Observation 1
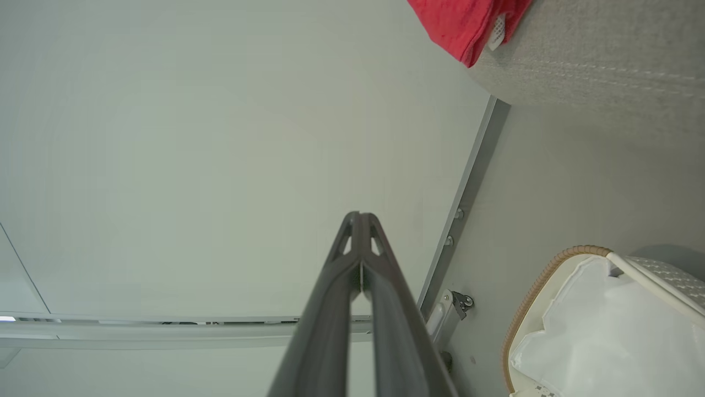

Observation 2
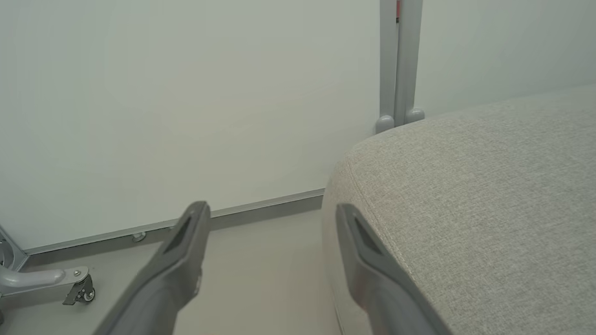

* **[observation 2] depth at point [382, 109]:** 707 millimetres
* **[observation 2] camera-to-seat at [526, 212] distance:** 261 millimetres
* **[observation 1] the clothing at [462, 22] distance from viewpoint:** 203 millimetres
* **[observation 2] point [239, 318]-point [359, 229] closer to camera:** point [359, 229]
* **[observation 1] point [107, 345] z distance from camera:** 682 millimetres
